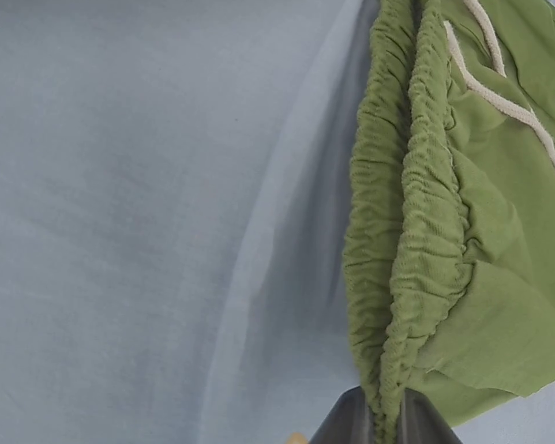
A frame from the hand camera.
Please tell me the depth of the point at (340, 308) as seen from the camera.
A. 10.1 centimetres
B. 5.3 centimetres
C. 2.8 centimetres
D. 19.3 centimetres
A
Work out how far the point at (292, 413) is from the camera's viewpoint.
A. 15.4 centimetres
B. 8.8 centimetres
B
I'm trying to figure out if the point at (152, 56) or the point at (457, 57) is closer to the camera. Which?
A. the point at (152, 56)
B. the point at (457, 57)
A
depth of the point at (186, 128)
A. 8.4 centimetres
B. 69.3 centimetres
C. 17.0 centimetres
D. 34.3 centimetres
A
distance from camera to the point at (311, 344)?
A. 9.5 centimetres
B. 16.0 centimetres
A
